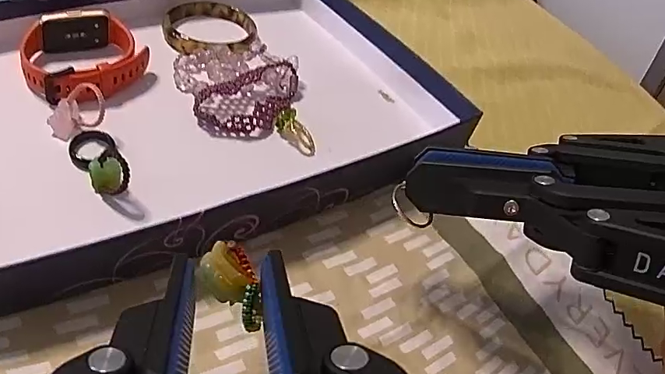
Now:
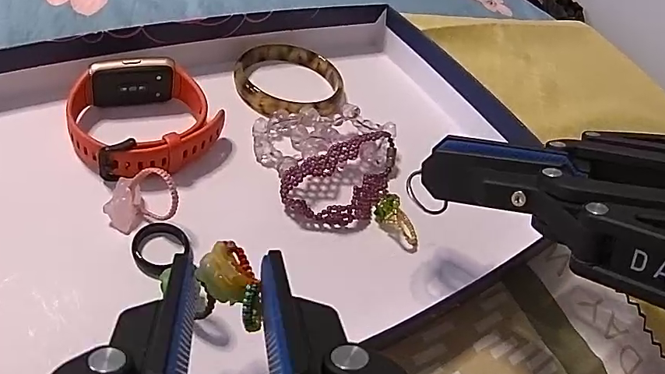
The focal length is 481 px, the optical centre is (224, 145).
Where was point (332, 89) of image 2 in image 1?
[245, 33]
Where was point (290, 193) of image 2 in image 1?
[202, 110]
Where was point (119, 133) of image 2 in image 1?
[61, 66]
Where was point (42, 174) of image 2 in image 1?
[0, 102]
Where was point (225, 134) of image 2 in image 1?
[151, 69]
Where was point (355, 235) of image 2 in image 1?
[258, 142]
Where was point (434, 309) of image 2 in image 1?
[314, 183]
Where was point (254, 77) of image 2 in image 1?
[180, 27]
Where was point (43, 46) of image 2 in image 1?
[3, 4]
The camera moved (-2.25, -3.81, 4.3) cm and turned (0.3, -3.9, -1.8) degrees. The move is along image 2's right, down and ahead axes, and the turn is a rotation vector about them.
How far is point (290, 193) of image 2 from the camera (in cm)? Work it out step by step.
In image 1: (202, 110)
Lens distortion: small
With the camera's turn undone = (202, 110) rotated by (-0.3, 3.9, 1.8) degrees = (236, 112)
Parallax in y = 112 - 193 = -81 px
Pixels from centre = 112 - 145 = -33 px
Depth = (focal length * move down - pixels from centre * move ahead) / parallax = (481 * (-3.81) - (-33) * 4.3) / (-81) = (-1832.61 - (-141.9)) / (-81) = -1690.71 / (-81) = 20.9 cm
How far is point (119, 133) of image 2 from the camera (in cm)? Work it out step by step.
In image 1: (61, 66)
Lens distortion: too large to triangulate
Depth ~ 22.8 cm
